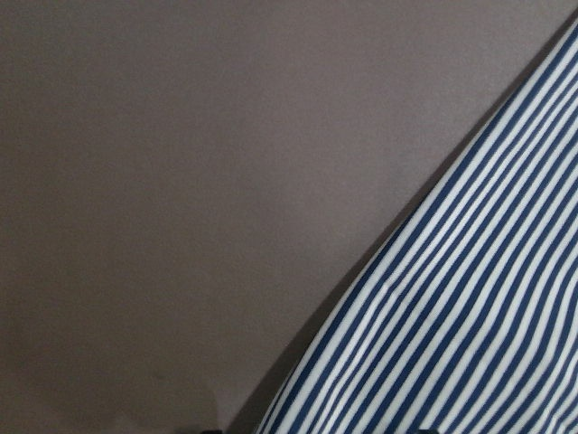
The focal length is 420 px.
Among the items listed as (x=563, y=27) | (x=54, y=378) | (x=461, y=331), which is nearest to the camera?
(x=54, y=378)

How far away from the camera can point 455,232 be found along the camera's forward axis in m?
0.170

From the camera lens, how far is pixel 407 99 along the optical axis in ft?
0.572

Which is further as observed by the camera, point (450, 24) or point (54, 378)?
point (450, 24)

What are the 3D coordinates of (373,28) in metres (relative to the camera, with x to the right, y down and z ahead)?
(0.035, -0.080, 0.176)

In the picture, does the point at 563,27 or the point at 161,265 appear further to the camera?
the point at 563,27

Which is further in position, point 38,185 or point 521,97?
point 521,97

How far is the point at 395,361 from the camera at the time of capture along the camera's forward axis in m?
0.162

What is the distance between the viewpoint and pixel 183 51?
161mm

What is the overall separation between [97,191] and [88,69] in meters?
0.046

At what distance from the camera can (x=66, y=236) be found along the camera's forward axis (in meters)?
0.149

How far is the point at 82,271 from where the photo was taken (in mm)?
149

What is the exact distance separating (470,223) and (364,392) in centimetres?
8.0

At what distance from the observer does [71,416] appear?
0.145 m

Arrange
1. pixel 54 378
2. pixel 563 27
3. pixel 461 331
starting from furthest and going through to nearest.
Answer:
pixel 563 27, pixel 461 331, pixel 54 378

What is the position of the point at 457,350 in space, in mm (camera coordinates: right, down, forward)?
(66, 51, 165)

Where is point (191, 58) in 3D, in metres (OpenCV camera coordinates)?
(-0.038, -0.062, 0.161)

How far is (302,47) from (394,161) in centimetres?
5.9

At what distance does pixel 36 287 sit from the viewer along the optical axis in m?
0.146

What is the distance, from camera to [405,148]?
17.2cm

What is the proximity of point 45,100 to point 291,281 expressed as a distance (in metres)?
0.111

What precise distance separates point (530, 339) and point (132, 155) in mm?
172

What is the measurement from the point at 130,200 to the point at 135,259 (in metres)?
0.021
